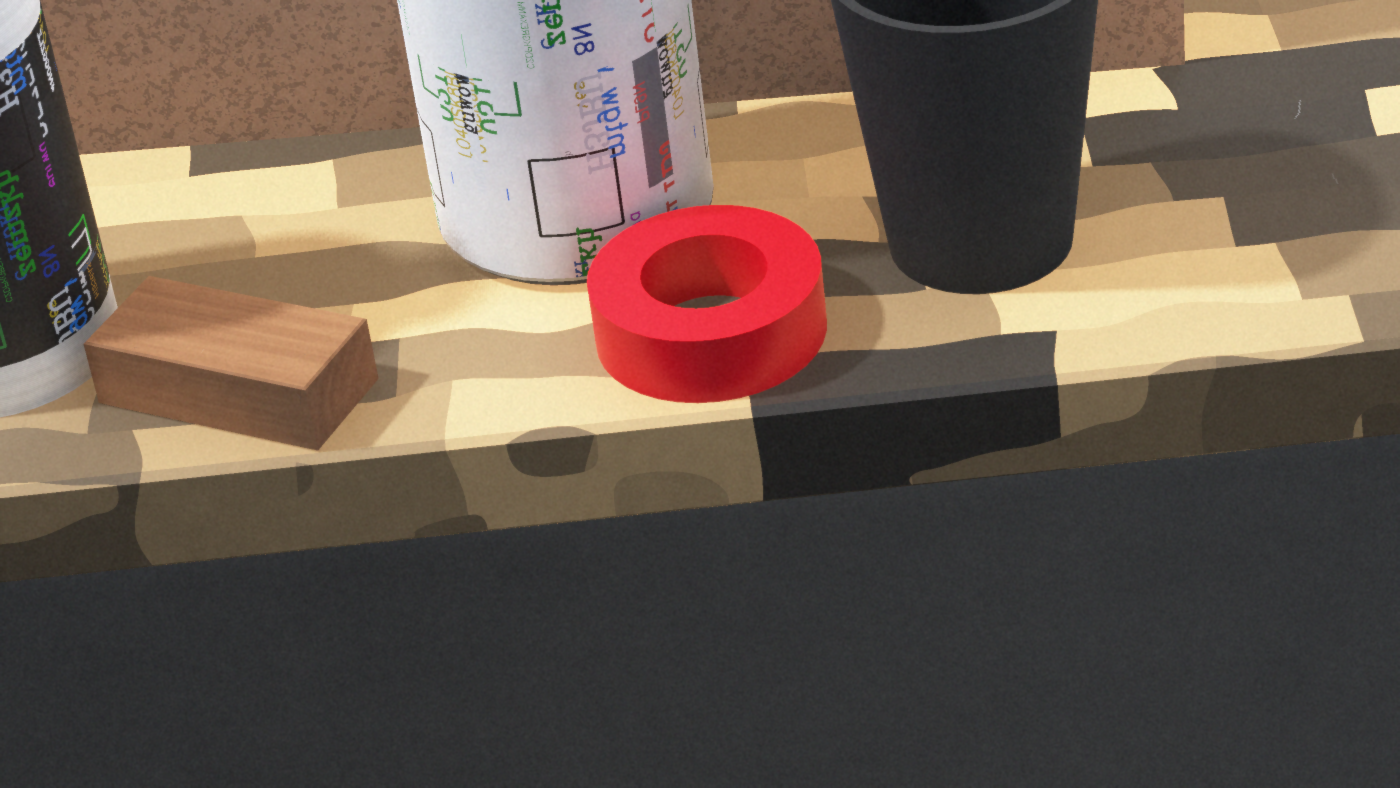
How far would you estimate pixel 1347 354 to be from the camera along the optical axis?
82.4 cm

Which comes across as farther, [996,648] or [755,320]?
[996,648]

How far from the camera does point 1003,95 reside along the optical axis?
2.666ft

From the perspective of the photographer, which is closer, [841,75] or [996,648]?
[841,75]

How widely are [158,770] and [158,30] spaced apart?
2.711 feet

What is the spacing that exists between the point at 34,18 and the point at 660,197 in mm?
164

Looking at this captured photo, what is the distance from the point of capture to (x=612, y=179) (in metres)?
0.86

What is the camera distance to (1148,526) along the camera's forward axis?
1.77m

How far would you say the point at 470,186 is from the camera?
864mm

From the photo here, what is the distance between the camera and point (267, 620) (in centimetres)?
177.9

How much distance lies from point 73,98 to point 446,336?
150mm

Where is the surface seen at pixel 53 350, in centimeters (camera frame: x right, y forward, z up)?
(-16.3, 85.4, 1.1)

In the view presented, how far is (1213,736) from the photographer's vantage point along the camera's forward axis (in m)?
1.64

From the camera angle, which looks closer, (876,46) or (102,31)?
(876,46)

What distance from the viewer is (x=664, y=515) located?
1815 millimetres

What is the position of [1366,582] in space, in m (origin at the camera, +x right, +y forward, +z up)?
(0.337, 1.714, -0.095)

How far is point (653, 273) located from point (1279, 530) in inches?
37.65
